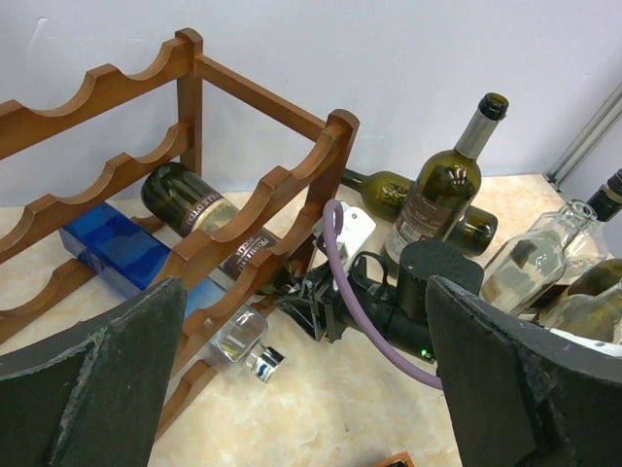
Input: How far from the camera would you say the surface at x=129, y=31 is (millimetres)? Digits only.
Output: 477
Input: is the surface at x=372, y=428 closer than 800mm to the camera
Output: yes
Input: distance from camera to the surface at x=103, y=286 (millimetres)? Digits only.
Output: 532
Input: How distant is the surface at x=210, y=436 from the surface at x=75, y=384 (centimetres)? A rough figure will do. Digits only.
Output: 42
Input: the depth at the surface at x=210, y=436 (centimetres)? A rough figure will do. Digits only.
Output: 45
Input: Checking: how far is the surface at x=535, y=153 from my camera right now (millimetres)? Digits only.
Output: 876
